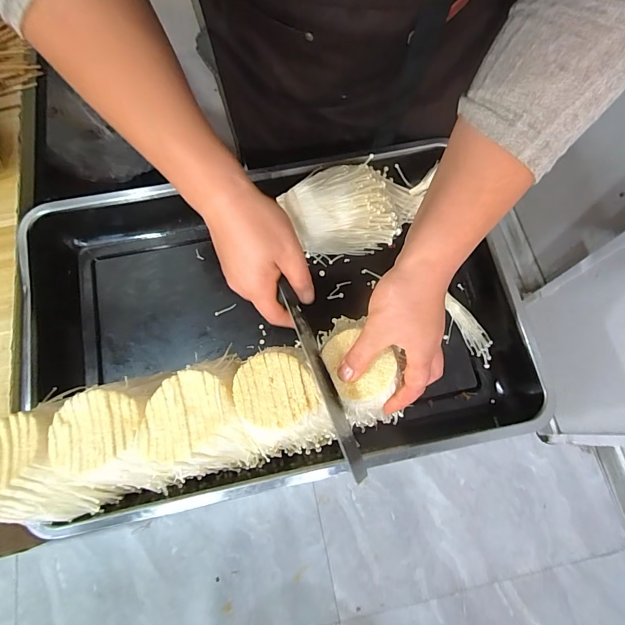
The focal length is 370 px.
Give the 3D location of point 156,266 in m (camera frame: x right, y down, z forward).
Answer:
(-0.219, -0.064, 0.525)

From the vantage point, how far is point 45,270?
0.48 metres

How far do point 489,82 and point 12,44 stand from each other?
0.69 metres

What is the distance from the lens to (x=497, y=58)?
268 millimetres

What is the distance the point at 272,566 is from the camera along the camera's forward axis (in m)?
0.94

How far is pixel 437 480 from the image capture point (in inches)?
39.43

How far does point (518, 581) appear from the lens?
913mm

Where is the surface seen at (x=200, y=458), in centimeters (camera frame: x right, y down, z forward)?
(-10.2, 13.4, 33.5)

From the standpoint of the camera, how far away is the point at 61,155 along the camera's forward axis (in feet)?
2.65

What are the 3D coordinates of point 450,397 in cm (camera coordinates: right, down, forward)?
(18.0, 11.1, 46.7)

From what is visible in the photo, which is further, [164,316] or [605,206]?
[605,206]

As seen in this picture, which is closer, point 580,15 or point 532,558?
point 580,15

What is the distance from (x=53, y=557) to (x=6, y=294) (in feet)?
3.04

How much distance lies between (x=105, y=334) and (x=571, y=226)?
3.579 ft

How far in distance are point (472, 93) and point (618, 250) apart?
0.59m

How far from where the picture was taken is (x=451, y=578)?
92.5cm

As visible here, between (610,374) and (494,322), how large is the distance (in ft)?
1.72

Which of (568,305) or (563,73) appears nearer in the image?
(563,73)

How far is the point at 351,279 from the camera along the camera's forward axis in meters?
0.51

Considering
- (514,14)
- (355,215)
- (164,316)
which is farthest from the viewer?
(164,316)

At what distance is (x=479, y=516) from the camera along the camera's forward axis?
970 millimetres

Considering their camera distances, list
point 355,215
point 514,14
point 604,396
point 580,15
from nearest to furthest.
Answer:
point 580,15 → point 514,14 → point 355,215 → point 604,396

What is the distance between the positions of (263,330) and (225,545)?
77.9 centimetres
